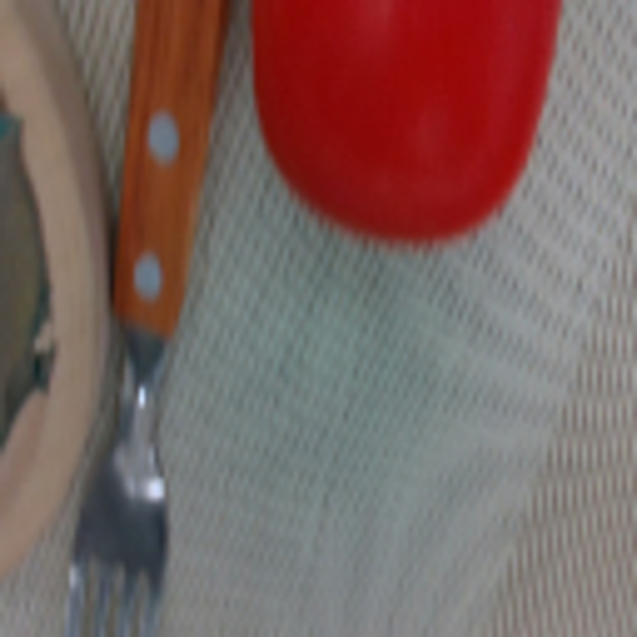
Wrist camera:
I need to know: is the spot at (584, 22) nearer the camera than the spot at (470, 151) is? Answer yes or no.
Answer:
no
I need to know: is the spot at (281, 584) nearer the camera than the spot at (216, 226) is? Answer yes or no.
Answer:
no
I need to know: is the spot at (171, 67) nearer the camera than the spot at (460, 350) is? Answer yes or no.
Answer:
yes
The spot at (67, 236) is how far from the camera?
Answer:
10.7 cm or so.
